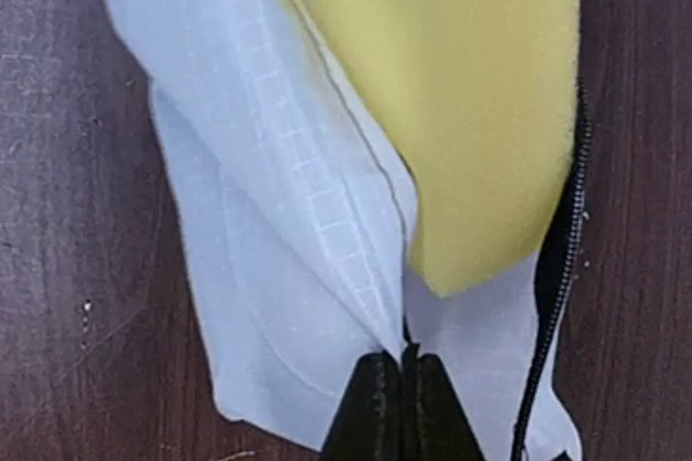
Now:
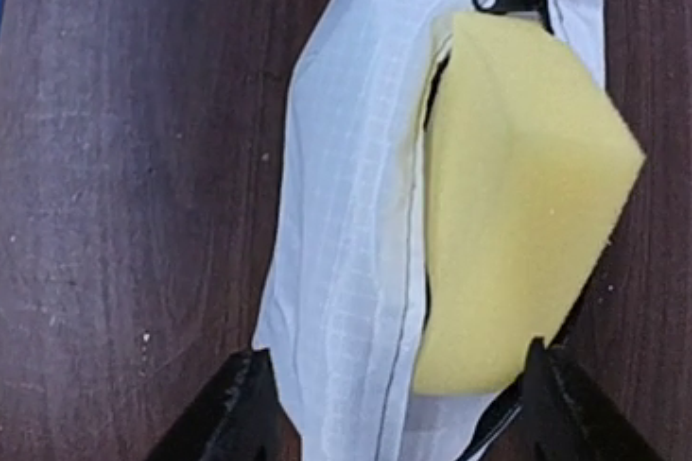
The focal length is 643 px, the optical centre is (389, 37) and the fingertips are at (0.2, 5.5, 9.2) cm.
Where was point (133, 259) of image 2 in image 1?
[74, 219]
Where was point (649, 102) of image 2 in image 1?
[631, 70]
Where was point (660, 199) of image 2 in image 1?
[640, 171]
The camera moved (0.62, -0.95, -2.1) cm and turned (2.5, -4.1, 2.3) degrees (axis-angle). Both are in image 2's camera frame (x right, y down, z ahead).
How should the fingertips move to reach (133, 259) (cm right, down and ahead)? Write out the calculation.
Match in image 1: (74, 219)
Lens distortion: too large to triangulate
Estimated depth ~ 22.9 cm
Right of the camera ~ -10.1 cm
Down from the camera ~ 8.8 cm
Offset = (right, down, depth) - fingertips = (-10.1, 8.8, 22.9) - (0.2, 5.5, 9.2) = (-10.3, 3.3, 13.7) cm
Is that point where the fingertips would close? no
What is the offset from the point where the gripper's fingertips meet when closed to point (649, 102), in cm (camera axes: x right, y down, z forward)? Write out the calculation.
Match in image 1: (631, 70)
Lens distortion: too large to triangulate
Estimated depth ~ 29.5 cm
Right of the camera ~ 12.7 cm
Down from the camera ~ 3.2 cm
Offset = (right, down, depth) - fingertips = (12.7, 3.2, 29.5) - (0.2, 5.5, 9.2) = (12.5, -2.3, 20.3) cm
Is that point where the fingertips would close? no
